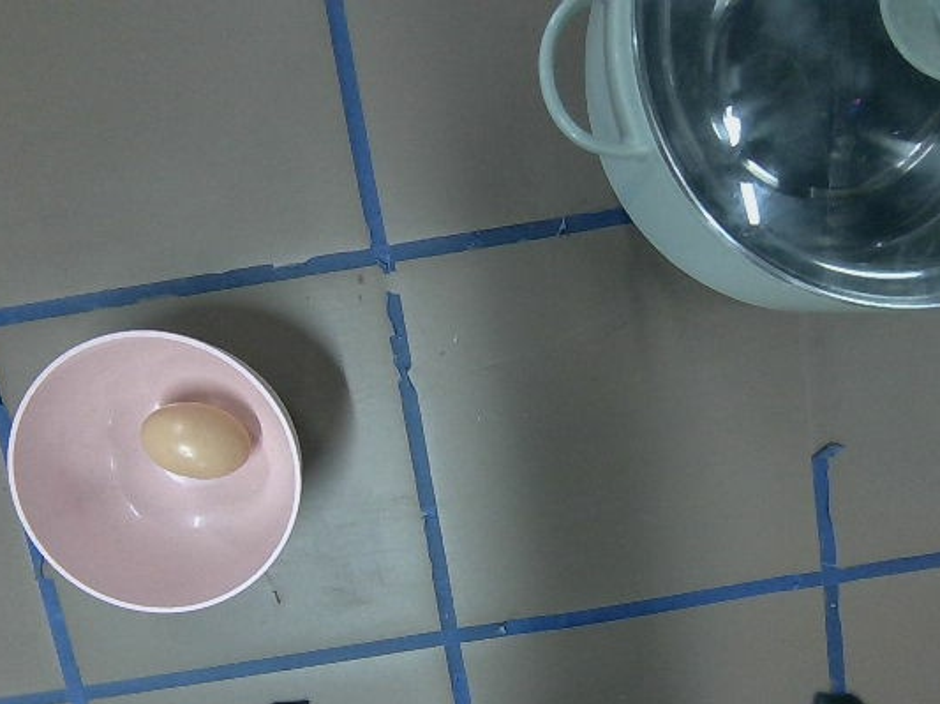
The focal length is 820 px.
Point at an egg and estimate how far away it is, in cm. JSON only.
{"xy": [198, 440], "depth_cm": 45.2}
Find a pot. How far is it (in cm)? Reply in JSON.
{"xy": [701, 265], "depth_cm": 37.9}
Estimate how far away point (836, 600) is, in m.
0.510
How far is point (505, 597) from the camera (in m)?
0.506
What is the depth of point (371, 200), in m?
0.459
